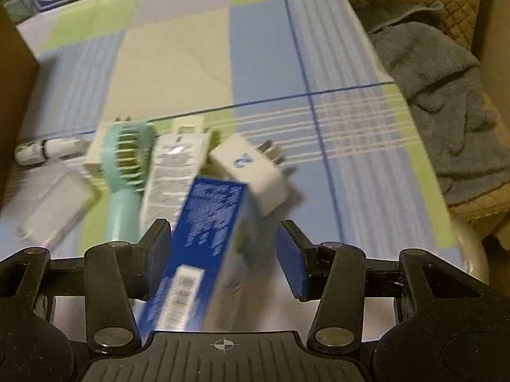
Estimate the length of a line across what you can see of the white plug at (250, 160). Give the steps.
True span ≈ 6.5 cm
Edge pixels: (228, 137), (286, 198)
Span in the image = √((286 − 228)² + (198 − 137)²) = 84 px
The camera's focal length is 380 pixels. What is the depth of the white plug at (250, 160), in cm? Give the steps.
Depth = focal length × true span / span in the image = 380 × 6.5 / 84 = 29.4 cm
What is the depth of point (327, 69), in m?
0.384
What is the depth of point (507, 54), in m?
0.698
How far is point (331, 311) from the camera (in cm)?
6.5
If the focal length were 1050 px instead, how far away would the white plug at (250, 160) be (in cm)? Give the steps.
Depth = focal length × true span / span in the image = 1050 × 6.5 / 84 = 81.2 cm
